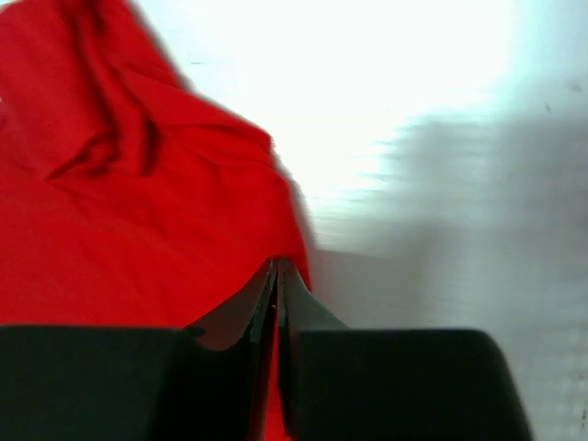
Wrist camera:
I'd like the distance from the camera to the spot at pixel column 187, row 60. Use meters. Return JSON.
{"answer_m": 0.167}

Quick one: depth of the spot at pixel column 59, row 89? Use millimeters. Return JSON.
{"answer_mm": 164}

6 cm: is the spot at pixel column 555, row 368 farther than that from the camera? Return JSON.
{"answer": true}

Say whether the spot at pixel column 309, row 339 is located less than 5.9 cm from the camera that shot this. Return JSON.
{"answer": true}

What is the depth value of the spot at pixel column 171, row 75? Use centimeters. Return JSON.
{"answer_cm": 16.4}

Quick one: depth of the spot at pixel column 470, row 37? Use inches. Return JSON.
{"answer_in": 5.2}

